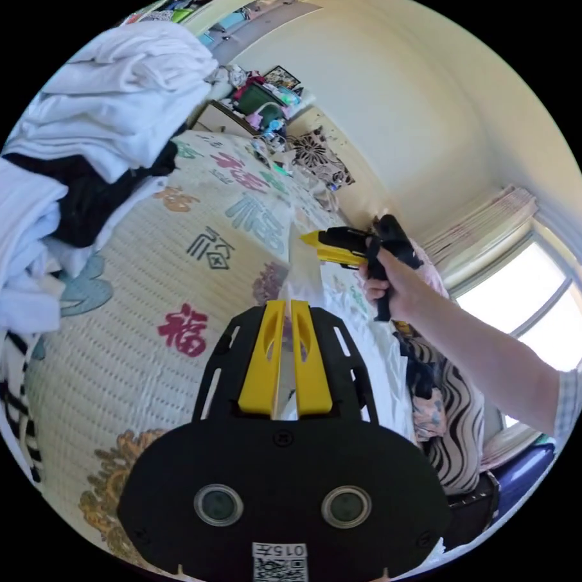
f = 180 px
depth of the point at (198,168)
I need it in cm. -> 34.3 cm
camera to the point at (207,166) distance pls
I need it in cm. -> 38.0 cm
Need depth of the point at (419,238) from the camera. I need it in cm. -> 207.7 cm
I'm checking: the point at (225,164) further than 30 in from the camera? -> no
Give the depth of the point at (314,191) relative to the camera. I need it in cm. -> 134.6 cm
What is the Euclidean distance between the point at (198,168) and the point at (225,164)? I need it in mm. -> 172 mm
